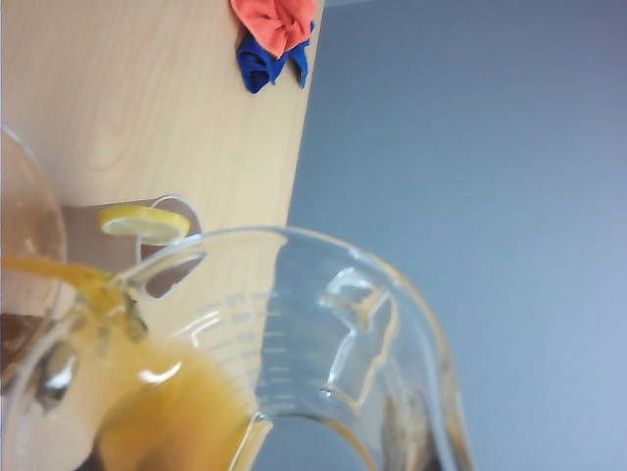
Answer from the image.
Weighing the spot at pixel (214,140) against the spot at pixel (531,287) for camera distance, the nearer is the spot at pixel (214,140).
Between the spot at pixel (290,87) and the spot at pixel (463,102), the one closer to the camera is the spot at pixel (290,87).
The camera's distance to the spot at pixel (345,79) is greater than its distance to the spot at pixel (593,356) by 94 cm.
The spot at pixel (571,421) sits 129 cm from the camera.
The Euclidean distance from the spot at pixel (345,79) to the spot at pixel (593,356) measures 163 cm.
